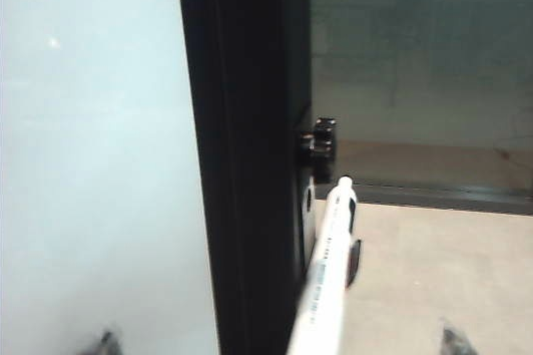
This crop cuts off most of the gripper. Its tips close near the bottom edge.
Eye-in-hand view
Input: How far is the fingertip position from the pen at pixel 321,299?
1. 0.053 m
2. 0.080 m
3. 0.024 m
4. 0.036 m
Output: 1. 0.053 m
